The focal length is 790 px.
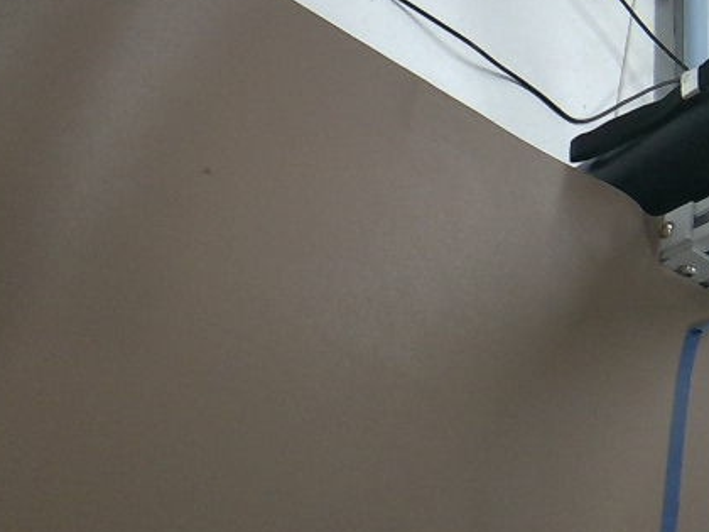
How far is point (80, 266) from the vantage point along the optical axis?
0.304m

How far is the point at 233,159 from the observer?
35.3 centimetres

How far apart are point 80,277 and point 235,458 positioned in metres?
0.093

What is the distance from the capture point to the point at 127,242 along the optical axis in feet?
1.037

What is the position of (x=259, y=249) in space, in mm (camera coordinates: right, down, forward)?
(-42, -7, 343)

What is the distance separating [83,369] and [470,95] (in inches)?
15.31

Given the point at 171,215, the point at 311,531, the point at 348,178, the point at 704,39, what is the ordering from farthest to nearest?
1. the point at 704,39
2. the point at 348,178
3. the point at 171,215
4. the point at 311,531

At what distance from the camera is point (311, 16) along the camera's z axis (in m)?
0.404

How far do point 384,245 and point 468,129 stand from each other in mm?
96

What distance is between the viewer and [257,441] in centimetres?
31.1

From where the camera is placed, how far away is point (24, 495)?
267 millimetres

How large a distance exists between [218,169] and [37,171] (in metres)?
0.076

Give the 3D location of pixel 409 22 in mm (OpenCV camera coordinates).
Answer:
(41, -181, 587)

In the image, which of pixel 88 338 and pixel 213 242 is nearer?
pixel 88 338

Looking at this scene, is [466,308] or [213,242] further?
[466,308]

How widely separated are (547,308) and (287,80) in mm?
175

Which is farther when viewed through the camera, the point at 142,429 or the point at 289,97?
the point at 289,97

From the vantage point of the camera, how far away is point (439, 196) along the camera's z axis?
1.312 ft

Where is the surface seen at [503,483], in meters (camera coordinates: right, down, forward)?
(0.067, 0.098, 0.355)

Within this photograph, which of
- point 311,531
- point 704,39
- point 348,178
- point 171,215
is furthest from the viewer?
point 704,39

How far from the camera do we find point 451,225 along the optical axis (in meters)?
0.397

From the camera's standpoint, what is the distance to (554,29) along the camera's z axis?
66.1 centimetres

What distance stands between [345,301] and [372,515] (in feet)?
0.303
